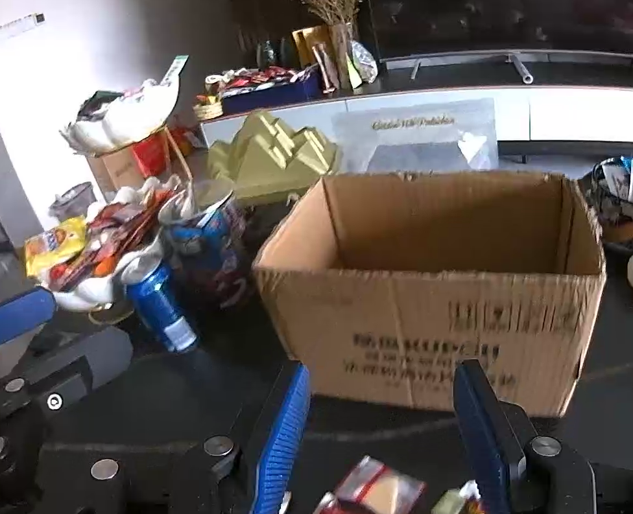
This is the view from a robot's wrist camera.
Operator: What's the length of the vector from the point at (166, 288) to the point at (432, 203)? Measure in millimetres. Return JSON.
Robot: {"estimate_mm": 289}
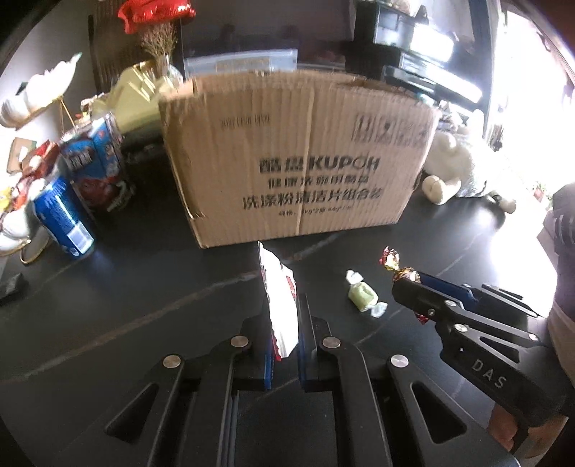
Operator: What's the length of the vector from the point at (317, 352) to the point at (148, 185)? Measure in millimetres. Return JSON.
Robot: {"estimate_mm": 306}
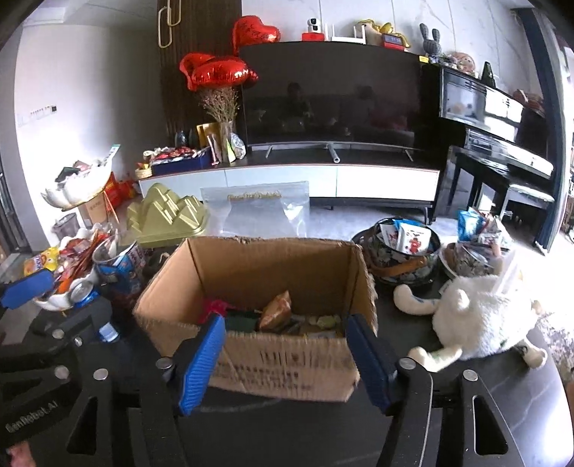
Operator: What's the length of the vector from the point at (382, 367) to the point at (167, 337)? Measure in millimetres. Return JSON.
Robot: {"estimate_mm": 206}
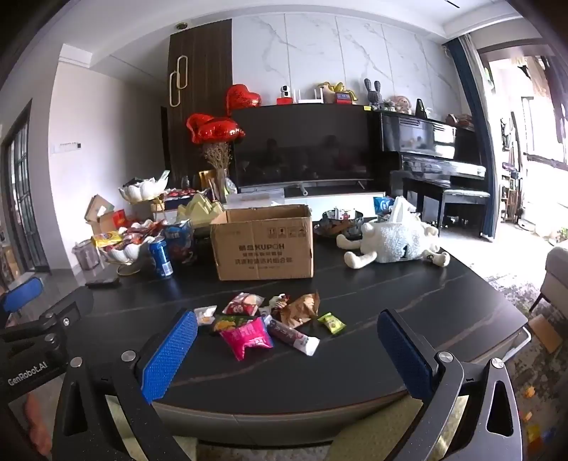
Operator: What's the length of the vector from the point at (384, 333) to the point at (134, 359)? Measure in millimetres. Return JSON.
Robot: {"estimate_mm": 118}
